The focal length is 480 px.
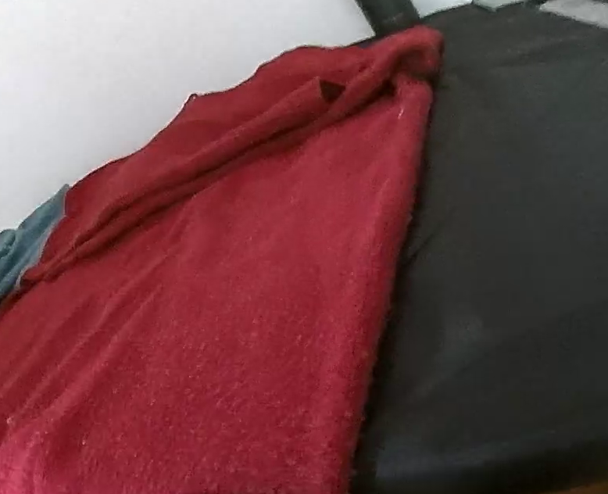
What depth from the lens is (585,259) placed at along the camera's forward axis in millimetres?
100

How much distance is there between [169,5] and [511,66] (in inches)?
23.00

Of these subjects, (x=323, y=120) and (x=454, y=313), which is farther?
(x=323, y=120)

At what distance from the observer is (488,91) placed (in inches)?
9.17

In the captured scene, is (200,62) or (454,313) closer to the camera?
(454,313)

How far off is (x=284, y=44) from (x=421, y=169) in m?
0.577

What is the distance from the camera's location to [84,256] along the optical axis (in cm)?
38.7

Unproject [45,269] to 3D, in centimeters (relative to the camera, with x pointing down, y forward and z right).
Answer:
(0.8, 45.6, -26.7)

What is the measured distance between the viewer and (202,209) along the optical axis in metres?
0.274

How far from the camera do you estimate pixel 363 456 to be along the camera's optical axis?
0.093 meters

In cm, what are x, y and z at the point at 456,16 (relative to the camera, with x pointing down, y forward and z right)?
(-31.5, 56.2, 19.2)

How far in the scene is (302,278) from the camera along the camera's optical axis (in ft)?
0.495

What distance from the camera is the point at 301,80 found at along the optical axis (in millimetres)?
357

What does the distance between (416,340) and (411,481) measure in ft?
0.110

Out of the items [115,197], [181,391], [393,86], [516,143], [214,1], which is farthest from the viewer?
[214,1]

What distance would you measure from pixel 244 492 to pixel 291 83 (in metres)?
0.324

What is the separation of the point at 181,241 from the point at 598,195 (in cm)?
19.7

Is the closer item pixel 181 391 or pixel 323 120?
pixel 181 391

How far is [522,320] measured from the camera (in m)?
0.097

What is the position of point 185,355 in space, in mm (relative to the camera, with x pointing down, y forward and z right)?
(34, 151, -39)

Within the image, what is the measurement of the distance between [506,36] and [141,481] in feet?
1.255

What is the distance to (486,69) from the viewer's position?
0.272 metres

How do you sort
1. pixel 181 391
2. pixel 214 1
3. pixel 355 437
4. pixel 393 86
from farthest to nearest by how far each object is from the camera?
pixel 214 1 → pixel 393 86 → pixel 181 391 → pixel 355 437
